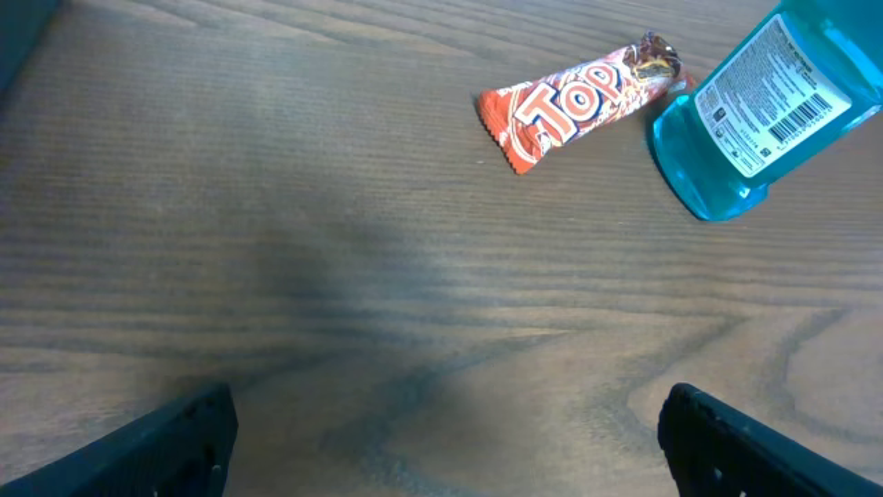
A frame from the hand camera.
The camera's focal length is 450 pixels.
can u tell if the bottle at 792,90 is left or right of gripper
right
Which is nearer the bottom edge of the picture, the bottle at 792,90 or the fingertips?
the fingertips
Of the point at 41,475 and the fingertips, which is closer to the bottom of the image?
the point at 41,475
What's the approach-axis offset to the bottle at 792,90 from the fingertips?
148 mm
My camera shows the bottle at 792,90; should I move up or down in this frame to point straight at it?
up
